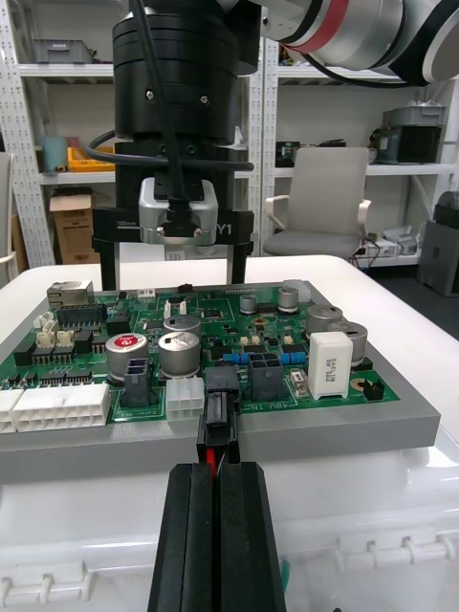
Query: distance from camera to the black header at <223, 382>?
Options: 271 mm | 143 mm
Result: 143 mm
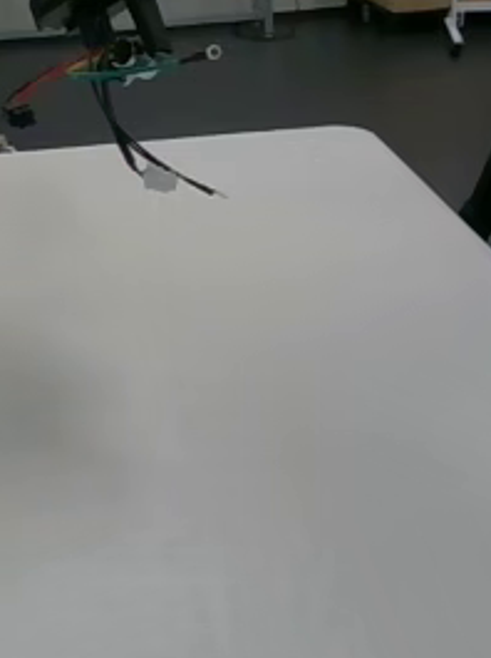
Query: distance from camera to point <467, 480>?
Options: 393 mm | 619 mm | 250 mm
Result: 619 mm
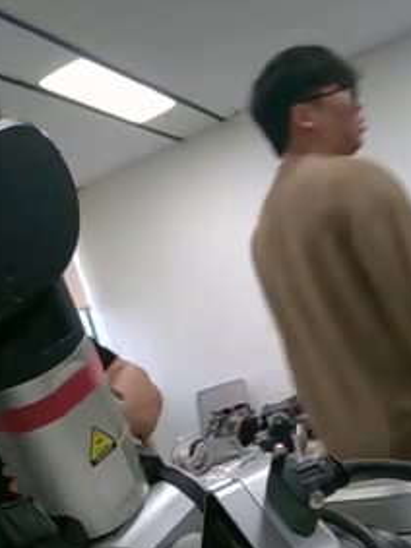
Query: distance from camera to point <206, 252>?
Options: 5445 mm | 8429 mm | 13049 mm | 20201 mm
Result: 5445 mm
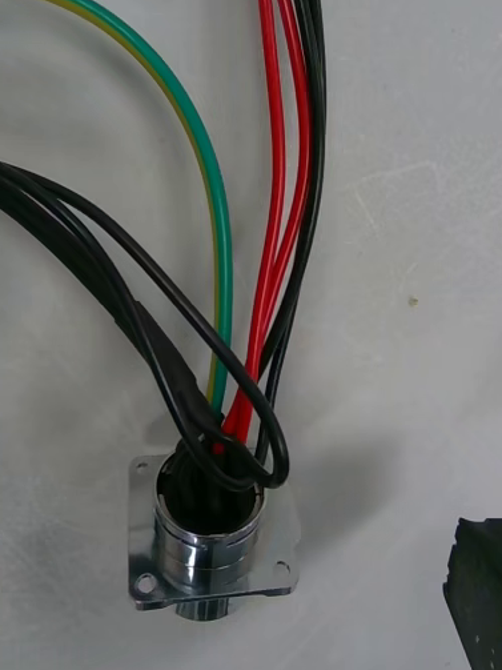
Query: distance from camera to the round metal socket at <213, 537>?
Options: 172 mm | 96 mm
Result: 96 mm
